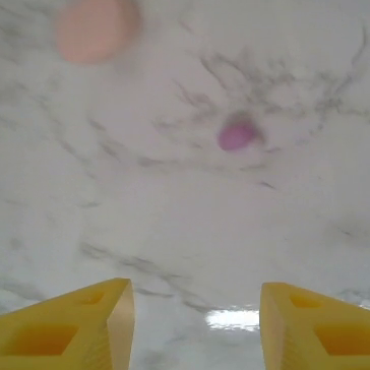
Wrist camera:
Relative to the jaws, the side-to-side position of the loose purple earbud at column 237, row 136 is 2.2 cm to the right.
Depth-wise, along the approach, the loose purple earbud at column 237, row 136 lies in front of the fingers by 14.0 cm.
